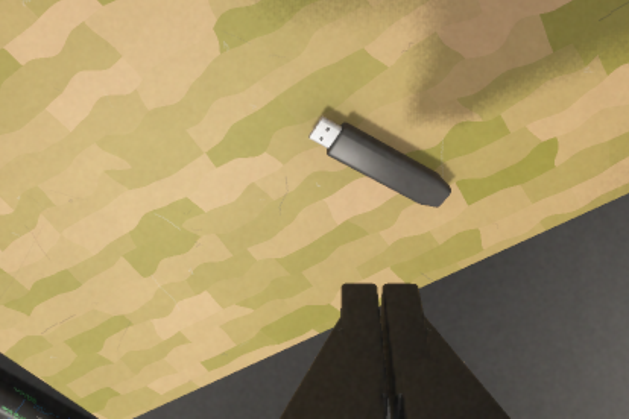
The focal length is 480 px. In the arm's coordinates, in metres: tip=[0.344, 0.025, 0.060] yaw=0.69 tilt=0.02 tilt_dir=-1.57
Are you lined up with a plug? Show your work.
Plug: at (380, 163)
Spot straight below the gripper: (367, 178)
Gap right in the image ~ 0.003 m
Gap up in the image ~ 0.009 m
Image right, in the arm's axes = (cos(yaw), sin(yaw)) = (cos(0.69), sin(0.69)) = (0.771, 0.637)
Image up, in the arm's axes = (-sin(yaw), cos(yaw)) = (-0.637, 0.771)
Move = gap right * image right + gap up * image up = 0.003 * (0.771, 0.637) + 0.009 * (-0.637, 0.771) = (-0.003, 0.009) m
Goal = tip + move = (0.344, 0.025) + (-0.003, 0.009) = (0.341, 0.034) m
Length of the move = sqrt((-0.003)**2 + 0.009**2) = 0.009 m
Lined up (within 0.02 m)? 0.009 < 0.02, so yes
